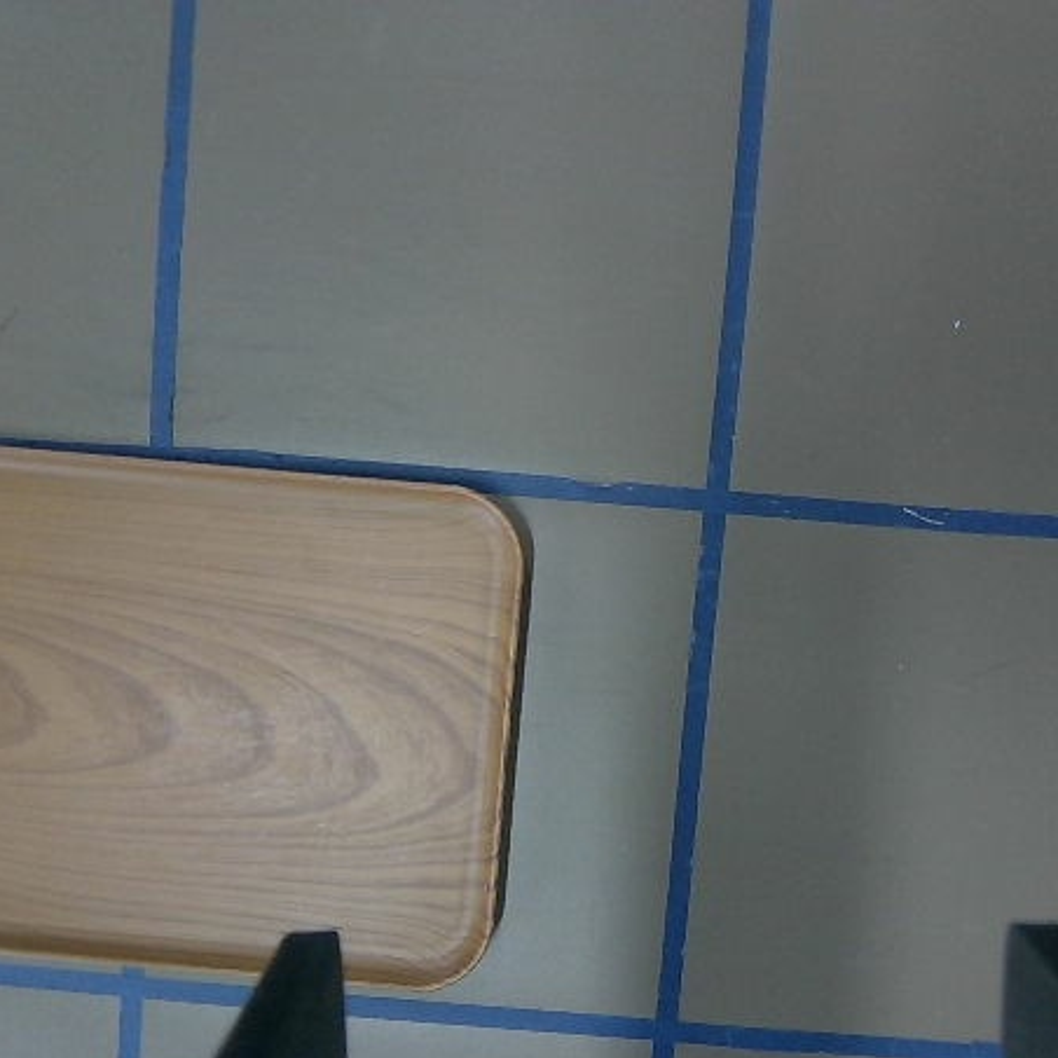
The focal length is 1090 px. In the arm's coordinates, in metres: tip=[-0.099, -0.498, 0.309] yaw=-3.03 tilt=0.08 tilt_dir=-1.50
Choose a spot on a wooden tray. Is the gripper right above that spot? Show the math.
Wooden tray: at (162, 712)
Going straight down, the gripper lands at: (614, 674)
Error right in the picture: about -0.201 m
Error up in the picture: about -0.013 m
Picture right, in the arm's axes = (cos(yaw), sin(yaw)) = (cos(-3.03), sin(-3.03)) = (-0.994, -0.111)
Picture up, in the arm's axes = (-sin(yaw), cos(yaw)) = (0.111, -0.994)
Move = error right * picture right + error up * picture up = -0.201 * (-0.994, -0.111) + (-0.013) * (0.111, -0.994) = (0.198, 0.035) m
Target = tip + move = (-0.099, -0.498) + (0.198, 0.035) = (0.099, -0.463) m
Length of the move = sqrt(0.198^2 + 0.035^2) = 0.201 m
Lined up (within 0.02 m)? 0.201 >= 0.02, so no
